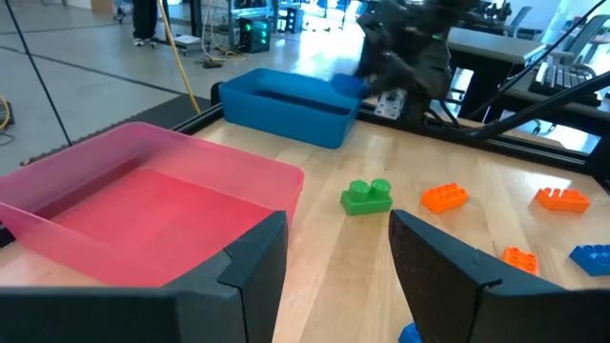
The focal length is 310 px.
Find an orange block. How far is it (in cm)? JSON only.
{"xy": [443, 198], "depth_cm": 43.5}
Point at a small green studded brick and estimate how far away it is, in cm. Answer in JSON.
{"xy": [365, 199], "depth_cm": 40.7}
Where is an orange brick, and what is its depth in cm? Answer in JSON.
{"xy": [519, 258], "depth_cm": 34.5}
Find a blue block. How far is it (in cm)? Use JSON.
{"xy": [589, 255], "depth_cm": 36.9}
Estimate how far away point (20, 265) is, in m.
0.29
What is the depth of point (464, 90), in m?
0.97
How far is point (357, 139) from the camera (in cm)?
61.5
